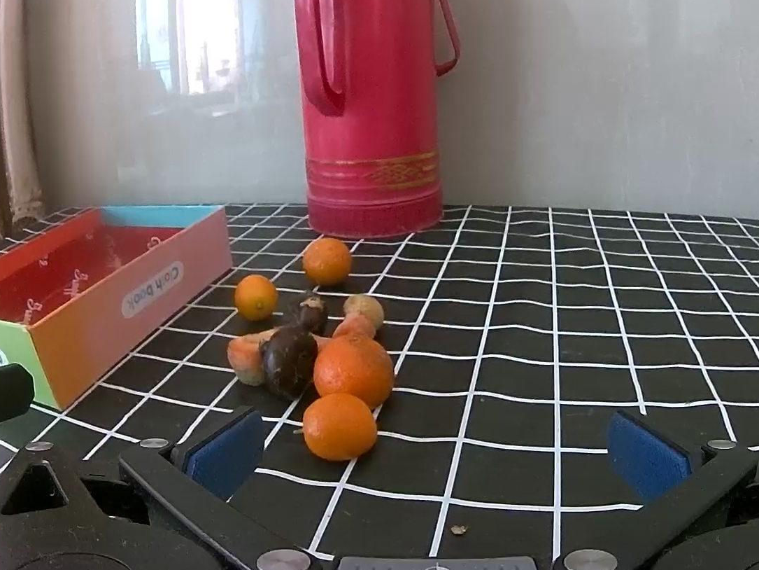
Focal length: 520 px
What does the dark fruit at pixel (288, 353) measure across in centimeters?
2.9 cm
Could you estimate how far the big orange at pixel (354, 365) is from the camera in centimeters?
25.3 cm
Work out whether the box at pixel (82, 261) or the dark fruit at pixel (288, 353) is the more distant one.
the box
